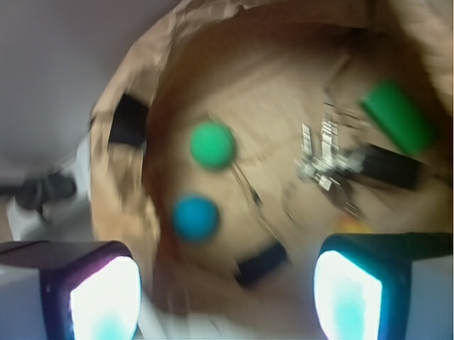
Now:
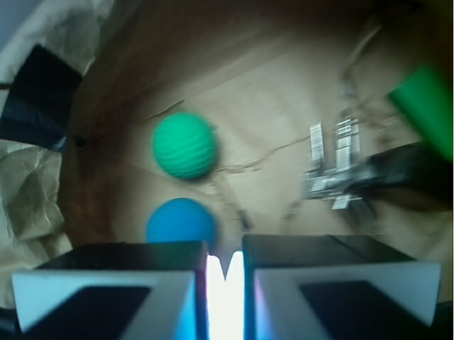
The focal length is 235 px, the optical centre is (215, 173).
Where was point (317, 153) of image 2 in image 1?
[307, 147]
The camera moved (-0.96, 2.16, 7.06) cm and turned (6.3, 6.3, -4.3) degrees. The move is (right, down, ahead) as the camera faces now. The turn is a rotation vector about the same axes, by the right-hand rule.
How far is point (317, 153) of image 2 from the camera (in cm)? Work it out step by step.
Match in image 1: (307, 147)
Lens distortion: small
Without the rotation = (307, 147) rotated by (-6.3, -6.3, 4.3) degrees = (279, 179)
Disparity in x = 279 − 317 = -38 px
Pixels from centre = 279 − 215 = 64 px
Depth = (focal length × move right − pixels from centre × move ahead) ÷ disparity = (235 × (-0.96) − 64 × 7.06) ÷ (-38) = (-225.6 − 451.84) ÷ (-38) = -677.44 ÷ (-38) = 17.8 cm
